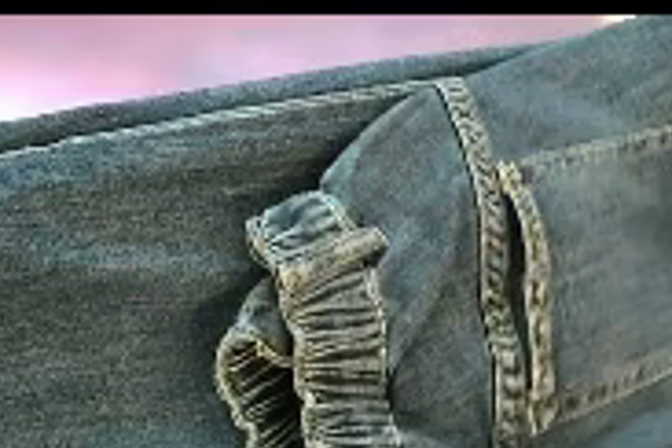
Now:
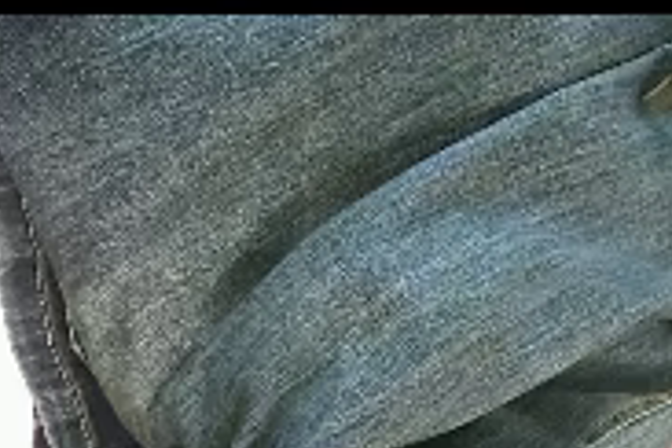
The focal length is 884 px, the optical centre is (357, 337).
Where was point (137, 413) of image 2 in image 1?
out of view
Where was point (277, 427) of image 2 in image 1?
out of view
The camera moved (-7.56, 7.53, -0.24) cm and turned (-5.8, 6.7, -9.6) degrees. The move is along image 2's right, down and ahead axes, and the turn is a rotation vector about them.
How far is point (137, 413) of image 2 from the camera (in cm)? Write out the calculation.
Match in image 1: out of view, so can't triangulate
Depth by eye ≈ 31.7 cm
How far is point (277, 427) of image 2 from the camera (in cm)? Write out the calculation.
Match in image 1: out of view, so can't triangulate
Depth by eye ≈ 29.0 cm
